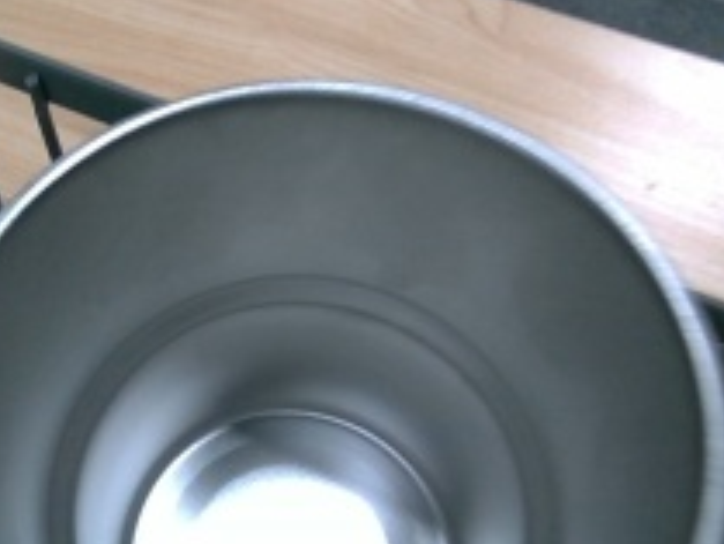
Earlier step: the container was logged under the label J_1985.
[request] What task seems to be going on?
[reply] Possibly handling or inspecting a metal container
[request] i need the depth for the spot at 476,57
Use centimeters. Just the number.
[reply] 30.1
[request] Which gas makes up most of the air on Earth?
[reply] Nitrogen
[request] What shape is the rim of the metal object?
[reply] The rim is round.
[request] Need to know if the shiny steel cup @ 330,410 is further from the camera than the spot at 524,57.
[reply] no
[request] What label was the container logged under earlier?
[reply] J_1985
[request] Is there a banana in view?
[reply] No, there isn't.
